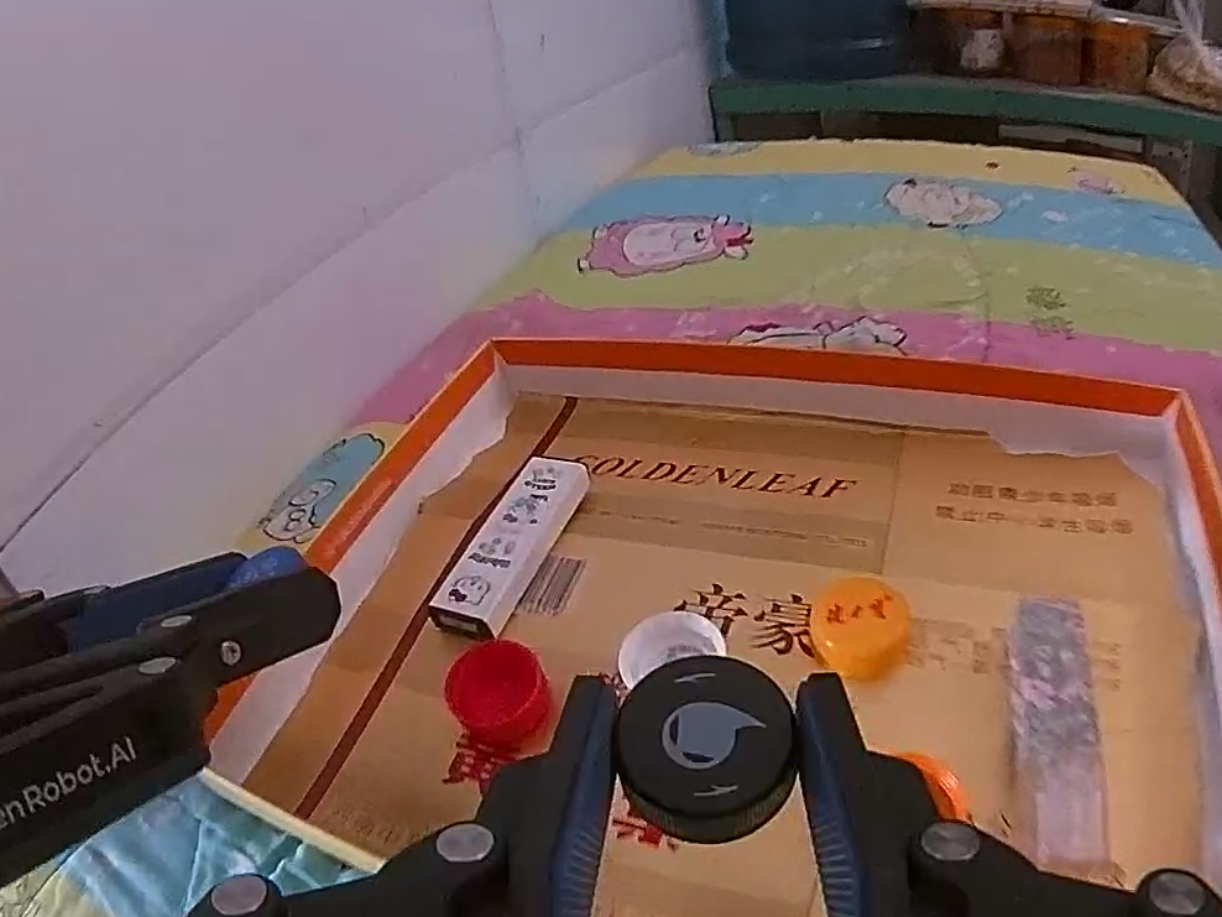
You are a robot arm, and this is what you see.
### If one sentence says the yellow-orange cap at (858, 621) is not left of centre and another says the yellow-orange cap at (858, 621) is not right of centre, which sentence is correct, the first or the second?
the first

### A rangefinder aimed at the black bottle cap at (701, 733) accidentally measured the red cap at (495, 688) instead. Is the resulting reading for the black bottle cap at (701, 733) too low or too high?
too high

### If you sort the red cap at (495, 688) and the black bottle cap at (701, 733) by negative x ascending, which is at index 0, the black bottle cap at (701, 733) or the red cap at (495, 688)?
the black bottle cap

### If the black bottle cap at (701, 733) were nudged slightly to the right from the camera's view, would the black bottle cap at (701, 733) and the red cap at (495, 688) end up closer together or further apart?
further apart

